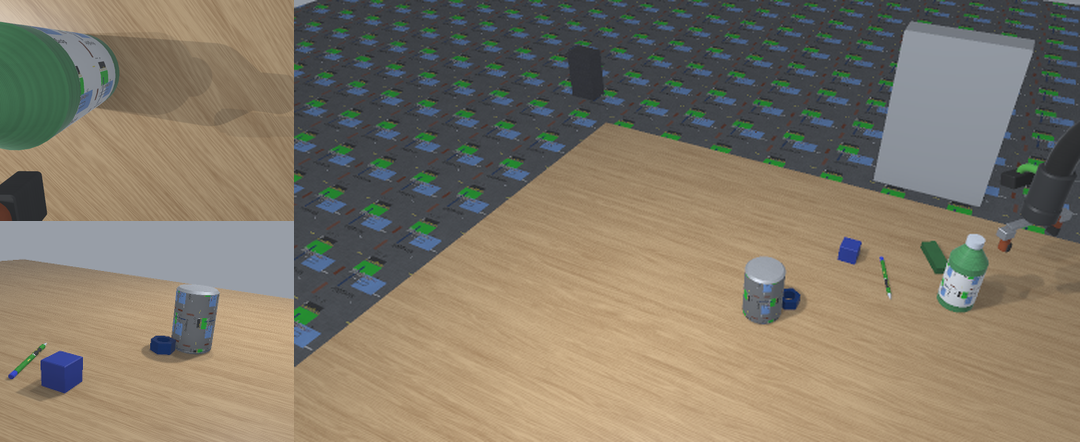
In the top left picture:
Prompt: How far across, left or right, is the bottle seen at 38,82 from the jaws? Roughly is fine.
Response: left: 6cm

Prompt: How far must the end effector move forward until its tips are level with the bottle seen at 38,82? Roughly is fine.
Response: about 3cm

